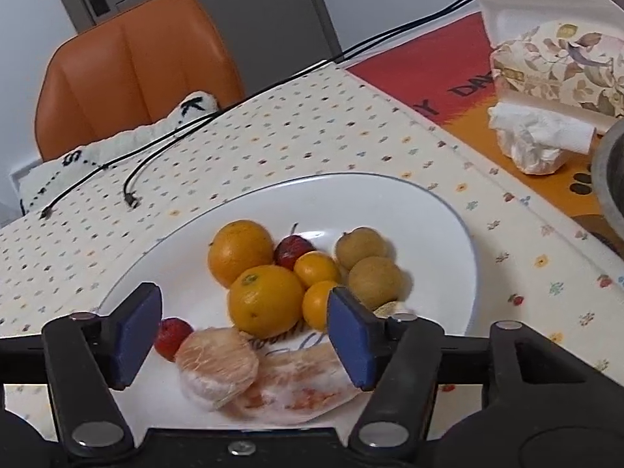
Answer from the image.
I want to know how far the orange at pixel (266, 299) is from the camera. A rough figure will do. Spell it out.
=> nine inches
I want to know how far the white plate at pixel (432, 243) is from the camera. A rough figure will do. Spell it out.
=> nine inches
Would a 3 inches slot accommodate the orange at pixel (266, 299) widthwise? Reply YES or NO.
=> YES
